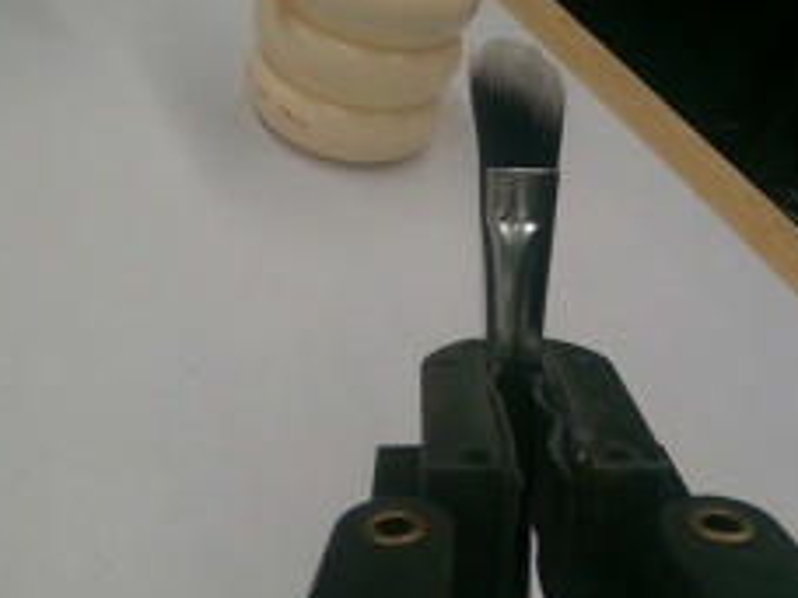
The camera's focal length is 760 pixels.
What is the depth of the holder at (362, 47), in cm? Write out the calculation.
Real size: about 9.8 cm
Edge pixels: (253, 50), (460, 50)
Size in the image = 460 - 253 = 207 px
Distance from the camera = focal length * real size / size in the image = 760 * 9.8 / 207 = 36.0 cm
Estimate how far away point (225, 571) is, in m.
0.23
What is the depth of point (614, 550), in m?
0.08
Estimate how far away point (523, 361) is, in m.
0.10
